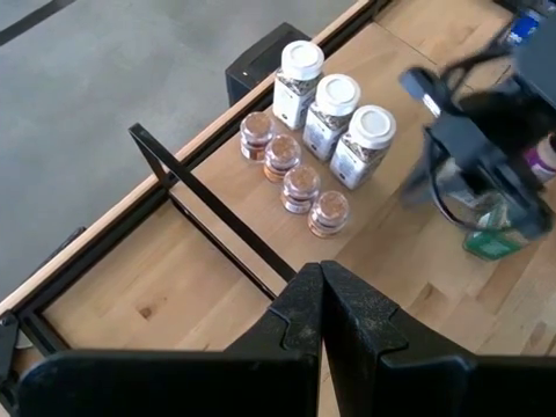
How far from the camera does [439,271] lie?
475 millimetres

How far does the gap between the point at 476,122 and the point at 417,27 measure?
1.466ft

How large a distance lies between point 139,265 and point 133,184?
1048 millimetres

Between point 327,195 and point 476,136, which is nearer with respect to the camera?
point 476,136

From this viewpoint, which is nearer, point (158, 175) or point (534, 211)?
point (534, 211)

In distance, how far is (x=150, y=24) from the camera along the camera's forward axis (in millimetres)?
1764

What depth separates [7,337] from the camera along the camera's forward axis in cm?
40.7

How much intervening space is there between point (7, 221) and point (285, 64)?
1.401m

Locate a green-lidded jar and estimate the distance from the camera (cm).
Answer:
[498,241], 43.0 cm

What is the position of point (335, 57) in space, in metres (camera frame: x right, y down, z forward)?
(0.083, -0.219, 0.542)

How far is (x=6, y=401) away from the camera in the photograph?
387mm

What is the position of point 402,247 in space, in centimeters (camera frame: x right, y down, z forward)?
(16.2, 5.0, 48.6)

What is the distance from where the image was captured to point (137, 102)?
158.5 centimetres

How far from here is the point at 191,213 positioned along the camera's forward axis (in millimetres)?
448

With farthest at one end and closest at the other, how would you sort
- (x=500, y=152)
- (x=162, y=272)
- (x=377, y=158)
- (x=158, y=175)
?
(x=162, y=272)
(x=158, y=175)
(x=377, y=158)
(x=500, y=152)

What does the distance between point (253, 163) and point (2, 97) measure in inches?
64.51

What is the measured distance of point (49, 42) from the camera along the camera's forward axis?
1708mm

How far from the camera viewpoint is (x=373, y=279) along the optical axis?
46.8cm
